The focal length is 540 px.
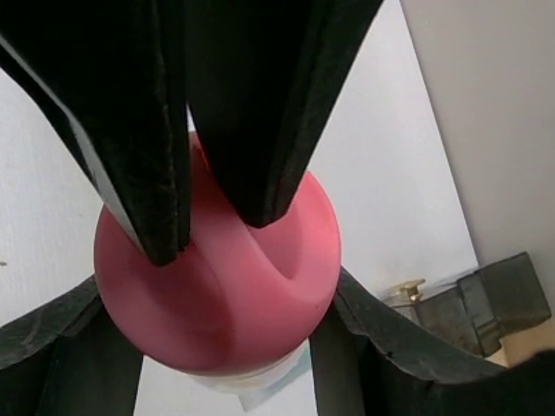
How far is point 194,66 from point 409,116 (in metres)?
0.64

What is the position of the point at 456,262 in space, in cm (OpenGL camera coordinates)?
(21.7, -6.6, -67.2)

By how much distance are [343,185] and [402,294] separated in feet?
0.41

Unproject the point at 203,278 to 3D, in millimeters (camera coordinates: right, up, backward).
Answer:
(-11, -10, -78)

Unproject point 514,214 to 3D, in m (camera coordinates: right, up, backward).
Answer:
(0.283, -0.007, -0.662)

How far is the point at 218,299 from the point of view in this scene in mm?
78

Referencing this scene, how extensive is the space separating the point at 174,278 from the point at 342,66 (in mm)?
39

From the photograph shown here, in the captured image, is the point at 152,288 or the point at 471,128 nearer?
the point at 152,288

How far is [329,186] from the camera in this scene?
21.96 inches

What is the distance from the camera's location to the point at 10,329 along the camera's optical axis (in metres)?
0.09

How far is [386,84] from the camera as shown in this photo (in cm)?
66.4

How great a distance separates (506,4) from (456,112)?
137 millimetres

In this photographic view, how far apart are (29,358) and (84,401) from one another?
20 mm

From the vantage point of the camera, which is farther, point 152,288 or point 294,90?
point 152,288

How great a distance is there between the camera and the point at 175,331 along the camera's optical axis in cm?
8.1

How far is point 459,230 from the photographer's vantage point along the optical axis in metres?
0.69

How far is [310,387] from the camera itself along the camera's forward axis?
1.589ft

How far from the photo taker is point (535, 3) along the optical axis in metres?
0.61

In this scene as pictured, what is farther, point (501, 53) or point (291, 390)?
point (501, 53)

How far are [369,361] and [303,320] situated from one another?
0.041 feet

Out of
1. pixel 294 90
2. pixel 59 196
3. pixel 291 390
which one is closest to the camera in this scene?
pixel 294 90

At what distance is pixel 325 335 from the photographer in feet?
0.35

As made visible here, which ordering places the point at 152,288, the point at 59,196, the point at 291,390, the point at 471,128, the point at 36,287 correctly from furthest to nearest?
the point at 471,128
the point at 291,390
the point at 59,196
the point at 36,287
the point at 152,288
